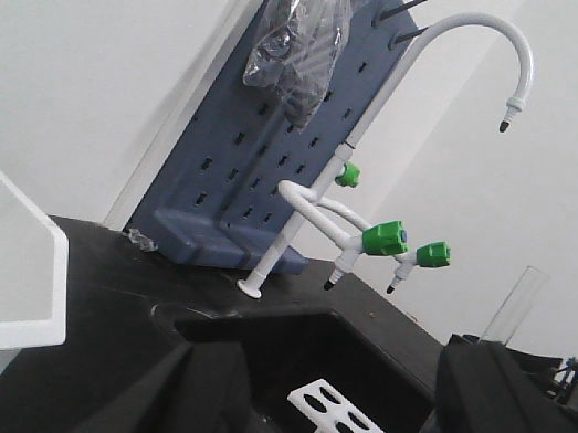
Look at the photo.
Operator: width of the green-capped tap at [384, 240]? (Unit: inches) Leave out the unit.
Robot: 2.1
